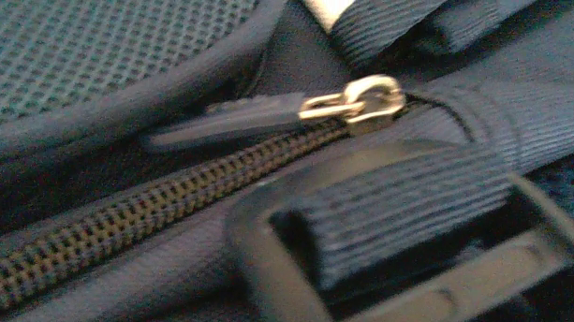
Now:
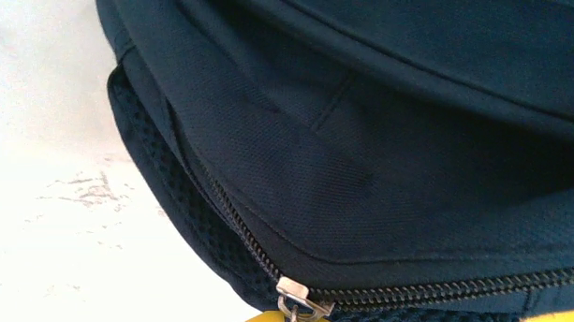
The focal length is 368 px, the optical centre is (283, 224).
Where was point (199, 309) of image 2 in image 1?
out of view
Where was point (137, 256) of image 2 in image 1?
out of view
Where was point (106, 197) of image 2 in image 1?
out of view
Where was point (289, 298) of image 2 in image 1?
moved
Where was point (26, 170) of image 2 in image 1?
out of view
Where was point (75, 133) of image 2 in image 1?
out of view
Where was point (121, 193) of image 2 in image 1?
out of view
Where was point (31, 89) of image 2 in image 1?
out of view
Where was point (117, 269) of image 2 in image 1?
out of view
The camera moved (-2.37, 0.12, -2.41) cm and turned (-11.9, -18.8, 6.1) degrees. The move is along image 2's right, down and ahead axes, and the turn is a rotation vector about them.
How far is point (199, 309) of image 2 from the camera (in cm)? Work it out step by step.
Same point in image 1: out of view, so can't triangulate
Estimated depth ≈ 19.4 cm
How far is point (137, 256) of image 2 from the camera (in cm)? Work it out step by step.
Same point in image 1: out of view, so can't triangulate
Estimated depth ≈ 18.9 cm
